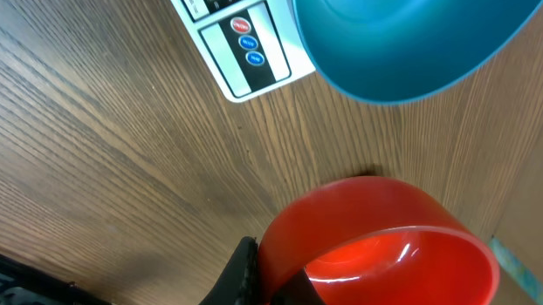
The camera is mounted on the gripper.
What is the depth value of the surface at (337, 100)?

31.3 centimetres

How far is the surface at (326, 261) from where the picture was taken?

11.8 centimetres

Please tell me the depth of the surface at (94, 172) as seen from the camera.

28.2 centimetres

